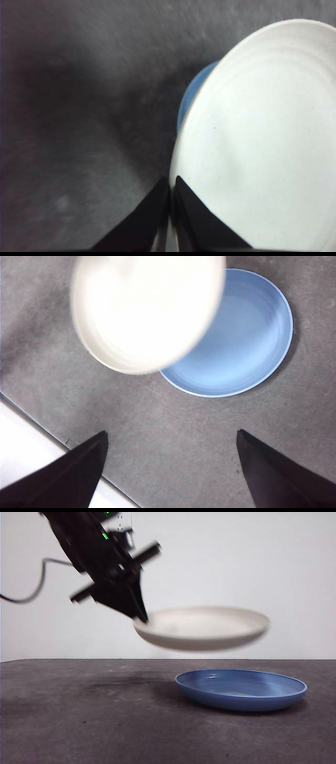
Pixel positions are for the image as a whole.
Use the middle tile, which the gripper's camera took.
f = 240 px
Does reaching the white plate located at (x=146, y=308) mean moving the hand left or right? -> left
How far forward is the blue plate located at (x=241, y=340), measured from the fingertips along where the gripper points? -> about 9.3 inches
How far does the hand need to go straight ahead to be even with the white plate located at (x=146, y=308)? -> about 7.6 inches
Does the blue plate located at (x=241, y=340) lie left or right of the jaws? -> right
